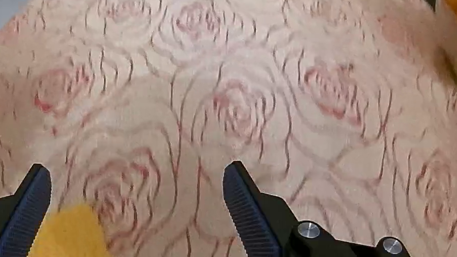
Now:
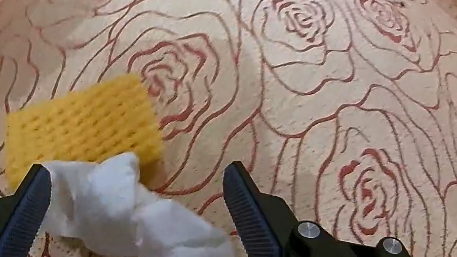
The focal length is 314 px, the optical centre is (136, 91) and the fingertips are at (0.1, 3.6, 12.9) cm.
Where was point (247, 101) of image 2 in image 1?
[184, 211]
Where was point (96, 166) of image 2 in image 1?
out of view
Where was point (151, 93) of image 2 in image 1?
[103, 213]
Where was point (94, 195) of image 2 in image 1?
out of view
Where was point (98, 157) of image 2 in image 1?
out of view
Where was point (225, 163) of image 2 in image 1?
out of view
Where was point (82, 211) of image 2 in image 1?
out of view
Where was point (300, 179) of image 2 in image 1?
out of view
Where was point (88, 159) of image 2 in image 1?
out of view
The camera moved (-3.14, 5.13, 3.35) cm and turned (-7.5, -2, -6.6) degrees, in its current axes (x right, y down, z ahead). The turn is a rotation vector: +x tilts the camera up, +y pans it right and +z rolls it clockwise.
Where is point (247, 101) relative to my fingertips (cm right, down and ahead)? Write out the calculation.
Match in image 1: (184, 211)
Lens distortion: too large to triangulate
Depth by eye ≈ 16.5 cm
Right of the camera ≈ 6.1 cm
Down from the camera ≈ 0.5 cm
Offset = (right, down, depth) - fingertips = (6.1, 0.5, 16.5) - (0.1, 3.6, 12.9) = (6.0, -3.1, 3.6) cm
Would the fingertips close on that exact spot? no
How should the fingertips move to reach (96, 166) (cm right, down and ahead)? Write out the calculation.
Match in image 1: out of view, so can't triangulate
Depth by eye ≈ 12.4 cm
Right of the camera = (x - centre x) * depth / focal length = (96 - 136) * 12.4 / 314 = -1.6 cm
Down from the camera = (y - centre y) * depth / focal length = (166 - 91) * 12.4 / 314 = 3.0 cm
Offset = (right, down, depth) - fingertips = (-1.6, 3.0, 12.4) - (0.1, 3.6, 12.9) = (-1.7, -0.6, -0.5) cm
Would the fingertips close on that exact spot? yes
